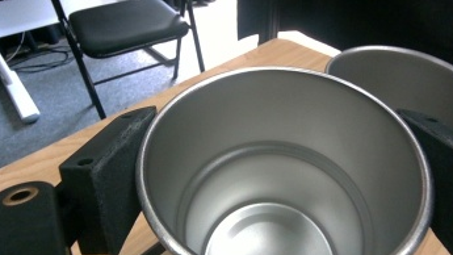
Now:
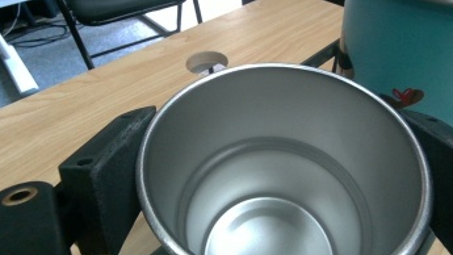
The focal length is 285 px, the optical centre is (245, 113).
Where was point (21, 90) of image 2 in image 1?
[23, 115]
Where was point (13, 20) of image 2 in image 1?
[17, 46]
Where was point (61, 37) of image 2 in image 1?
[62, 63]
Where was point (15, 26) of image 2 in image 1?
[17, 52]
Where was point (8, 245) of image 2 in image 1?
on the gripper
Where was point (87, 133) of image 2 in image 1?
hidden
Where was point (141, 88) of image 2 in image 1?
hidden
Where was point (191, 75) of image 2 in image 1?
hidden
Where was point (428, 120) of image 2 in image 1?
on the gripper
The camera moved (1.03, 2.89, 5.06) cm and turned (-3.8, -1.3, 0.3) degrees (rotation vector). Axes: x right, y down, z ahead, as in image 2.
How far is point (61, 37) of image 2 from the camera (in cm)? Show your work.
Match in image 1: (62, 63)
Lens distortion: small
Without the rotation = (62, 63) rotated by (3.8, 1.3, -0.3) degrees = (68, 45)
Disparity in y = 45 - 37 = 8 px, too small to triangulate
Depth by eye ≈ 153.8 cm
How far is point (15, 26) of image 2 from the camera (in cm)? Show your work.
Match in image 1: (17, 52)
Lens distortion: small
Without the rotation = (17, 52) rotated by (3.8, 1.3, -0.3) degrees = (23, 34)
Disparity in x = 23 - 15 = 8 px, too small to triangulate
Depth by eye ≈ 154.1 cm
